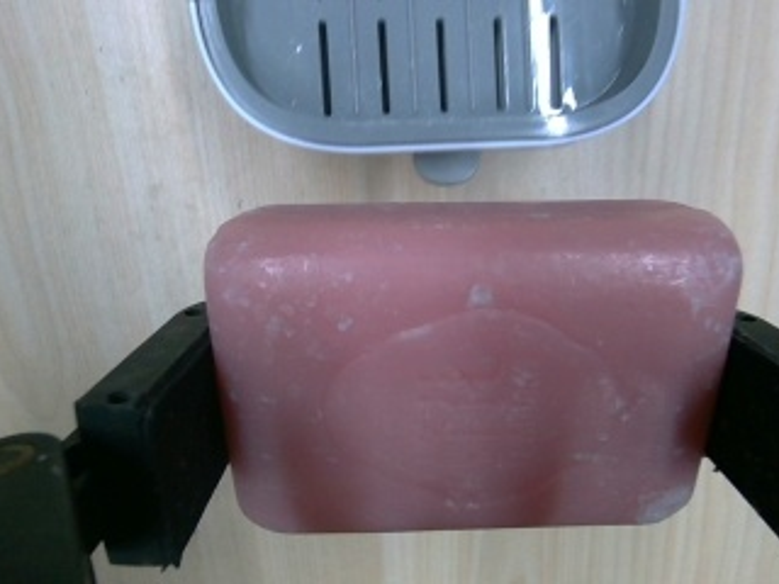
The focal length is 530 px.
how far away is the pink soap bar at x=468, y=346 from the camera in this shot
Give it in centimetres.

Roughly 7.4 centimetres.

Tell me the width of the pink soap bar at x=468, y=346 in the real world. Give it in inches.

Roughly 2.0 inches.

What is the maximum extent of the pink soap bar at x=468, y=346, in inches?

Roughly 2.9 inches.

